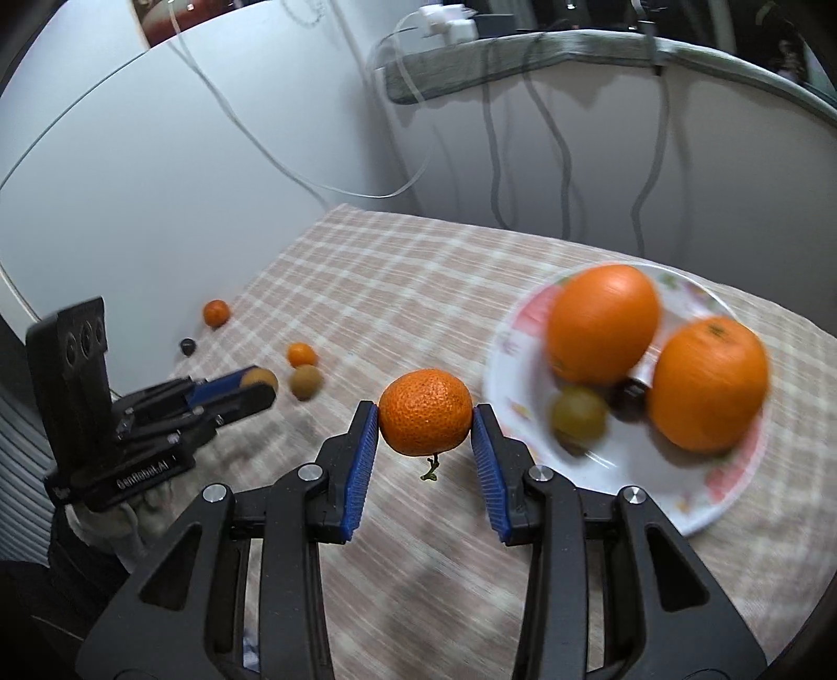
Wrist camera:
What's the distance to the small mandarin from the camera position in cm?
Around 10.8 cm
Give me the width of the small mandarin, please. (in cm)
Around 3.4 cm
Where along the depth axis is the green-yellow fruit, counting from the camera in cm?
Around 14.1 cm
